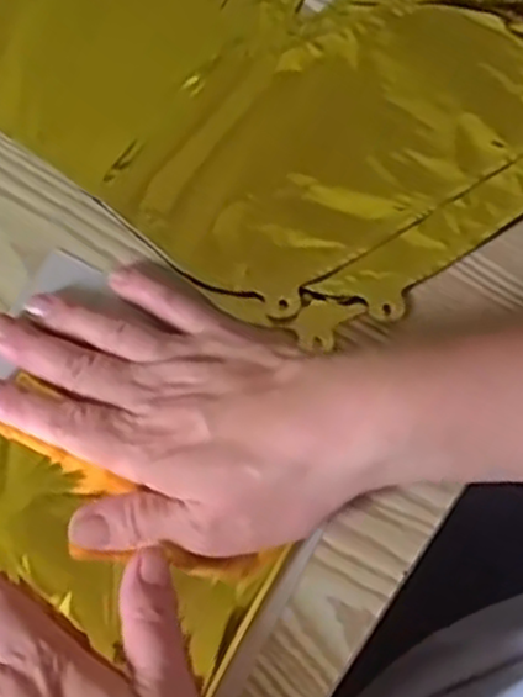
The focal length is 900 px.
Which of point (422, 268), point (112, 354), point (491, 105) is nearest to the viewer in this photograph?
point (112, 354)

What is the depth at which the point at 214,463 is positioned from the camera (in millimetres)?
325

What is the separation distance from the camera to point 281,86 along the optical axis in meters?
0.454

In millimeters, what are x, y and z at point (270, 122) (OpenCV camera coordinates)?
(4, -110, 443)

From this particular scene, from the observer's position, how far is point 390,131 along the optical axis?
0.443 m

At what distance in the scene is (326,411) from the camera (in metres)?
0.321

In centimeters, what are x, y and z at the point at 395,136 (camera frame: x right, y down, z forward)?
(6.4, -10.2, 44.2)

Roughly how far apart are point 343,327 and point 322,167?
0.273 ft

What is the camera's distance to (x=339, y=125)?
441mm

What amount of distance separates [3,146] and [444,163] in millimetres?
213

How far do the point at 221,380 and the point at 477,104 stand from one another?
206mm

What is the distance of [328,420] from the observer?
0.319 metres

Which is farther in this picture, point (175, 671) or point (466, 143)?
point (466, 143)

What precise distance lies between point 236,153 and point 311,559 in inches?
7.78

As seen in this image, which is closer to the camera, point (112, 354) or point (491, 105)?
point (112, 354)

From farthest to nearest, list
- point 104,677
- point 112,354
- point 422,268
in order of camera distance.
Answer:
point 422,268
point 112,354
point 104,677

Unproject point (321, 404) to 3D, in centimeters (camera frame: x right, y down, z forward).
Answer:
(2.1, 2.0, 32.3)

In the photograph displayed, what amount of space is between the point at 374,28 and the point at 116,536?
11.43 inches

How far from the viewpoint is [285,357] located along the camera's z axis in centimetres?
35.0

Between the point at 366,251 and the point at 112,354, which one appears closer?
the point at 112,354

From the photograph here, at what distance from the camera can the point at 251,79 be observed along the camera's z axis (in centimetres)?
45.6

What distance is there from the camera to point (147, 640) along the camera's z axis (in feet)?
1.007

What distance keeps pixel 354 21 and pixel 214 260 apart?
6.38 inches
